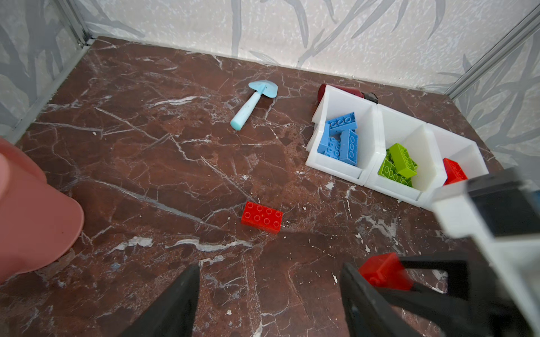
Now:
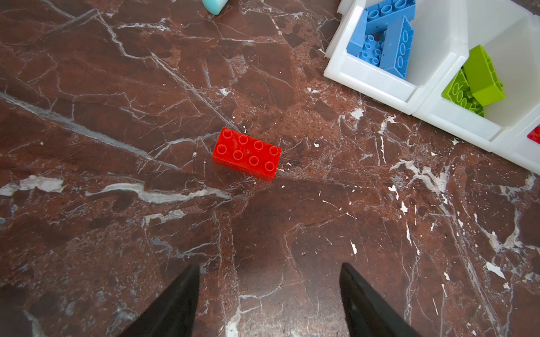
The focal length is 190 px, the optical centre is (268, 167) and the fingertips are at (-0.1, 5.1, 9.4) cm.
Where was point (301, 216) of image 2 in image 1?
[298, 257]
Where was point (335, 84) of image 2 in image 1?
[314, 167]
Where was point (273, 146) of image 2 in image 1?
[277, 211]
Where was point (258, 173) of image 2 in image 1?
[269, 229]
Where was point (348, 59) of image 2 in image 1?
[318, 156]
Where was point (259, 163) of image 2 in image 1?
[270, 223]
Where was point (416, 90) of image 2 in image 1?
[362, 172]
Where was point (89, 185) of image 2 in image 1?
[167, 241]
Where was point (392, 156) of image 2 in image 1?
[356, 213]
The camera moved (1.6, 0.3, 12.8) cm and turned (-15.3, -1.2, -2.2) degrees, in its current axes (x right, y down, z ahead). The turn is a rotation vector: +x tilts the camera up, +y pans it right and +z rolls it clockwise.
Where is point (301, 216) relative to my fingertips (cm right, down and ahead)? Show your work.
Same point in image 1: (298, 257)
Lens distortion: small, but non-square pixels can throw off triangulation
Depth by eye ≈ 20.1 cm
Right of the camera ≈ 3.5 cm
Down from the camera ≈ 4.9 cm
Offset = (right, down, depth) − fingertips = (3.5, 4.9, 20.1) − (-0.1, 5.1, 9.4) = (3.6, -0.2, 10.7) cm
Is that point where the fingertips would close? no
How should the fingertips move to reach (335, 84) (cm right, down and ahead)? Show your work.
Same point in image 1: (314, 167)
Lens distortion: small, but non-square pixels can throw off triangulation
Depth by eye ≈ 25.7 cm
Right of the camera ≈ 9.0 cm
Down from the camera ≈ -10.5 cm
Offset = (right, down, depth) − fingertips = (9.0, -10.5, 25.7) − (-0.1, 5.1, 9.4) = (9.1, -15.6, 16.3) cm
Is that point where the fingertips would close? no
